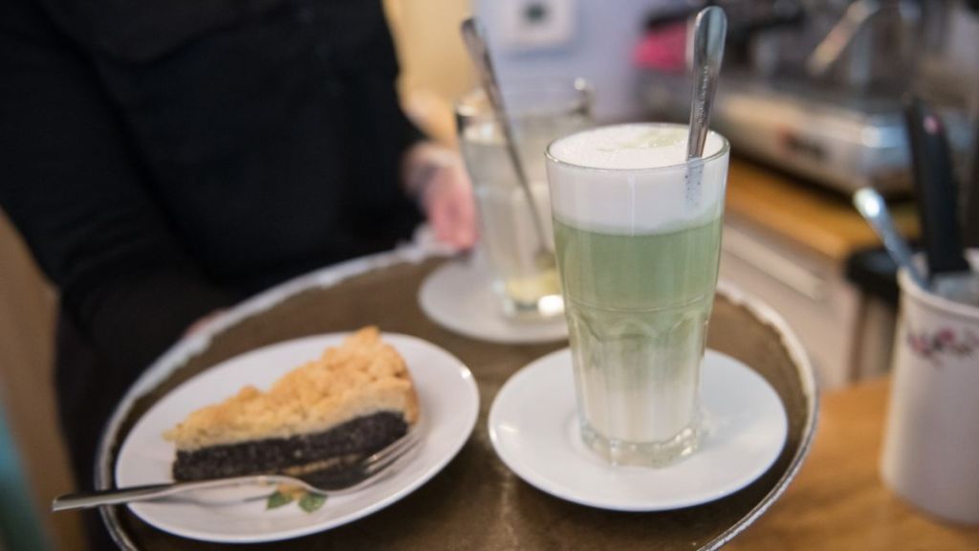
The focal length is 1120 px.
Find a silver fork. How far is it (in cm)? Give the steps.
Position in the image: (174, 489)
Edges: (51, 507), (415, 445)
Size in the image = sqrt((415 - 51)^2 + (507 - 445)^2) = 369 px
True size: about 16.4 cm
Distance = focal length * true size / size in the image = 1120 * 16.4 / 369 = 49.8 cm
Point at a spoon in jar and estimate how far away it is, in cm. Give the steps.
Position in the image: (507, 131)
Edges: (467, 20), (551, 267)
Size in the image = sqrt((551 - 467)^2 + (267 - 20)^2) = 261 px
True size: about 13.9 cm
Distance = focal length * true size / size in the image = 1120 * 13.9 / 261 = 59.6 cm
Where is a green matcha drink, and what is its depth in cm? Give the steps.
Position in the image: (639, 280)
Edges: (636, 124), (641, 463)
Size in the image = sqrt((641 - 636)^2 + (463 - 124)^2) = 339 px
True size: about 14.4 cm
Distance = focal length * true size / size in the image = 1120 * 14.4 / 339 = 47.6 cm
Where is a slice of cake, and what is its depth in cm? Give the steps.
Position in the image: (304, 417)
Edges: (173, 464), (410, 380)
Size in the image = sqrt((410 - 173)^2 + (464 - 380)^2) = 251 px
True size: about 11.9 cm
Distance = focal length * true size / size in the image = 1120 * 11.9 / 251 = 53.1 cm
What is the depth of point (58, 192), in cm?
75.5
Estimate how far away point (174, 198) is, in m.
0.842
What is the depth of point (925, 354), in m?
0.538
